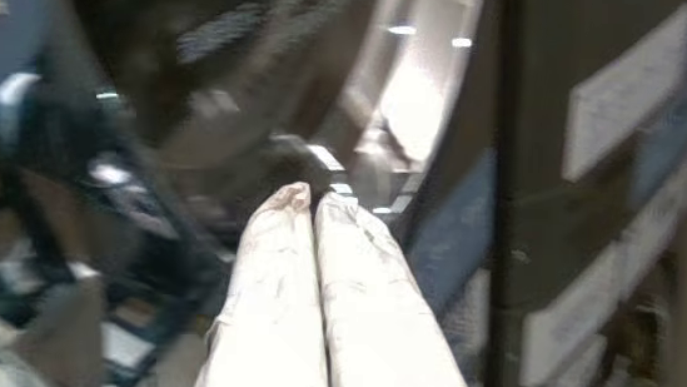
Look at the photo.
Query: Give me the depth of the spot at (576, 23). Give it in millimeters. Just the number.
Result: 755
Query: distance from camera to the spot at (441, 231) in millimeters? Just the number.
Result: 621
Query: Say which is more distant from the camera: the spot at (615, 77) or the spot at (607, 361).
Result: spot at (607, 361)
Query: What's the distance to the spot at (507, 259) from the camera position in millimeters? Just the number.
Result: 827
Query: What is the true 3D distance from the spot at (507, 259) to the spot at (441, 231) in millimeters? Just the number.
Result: 227
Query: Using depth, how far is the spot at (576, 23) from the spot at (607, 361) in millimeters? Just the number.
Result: 504
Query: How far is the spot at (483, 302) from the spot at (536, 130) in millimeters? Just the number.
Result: 162
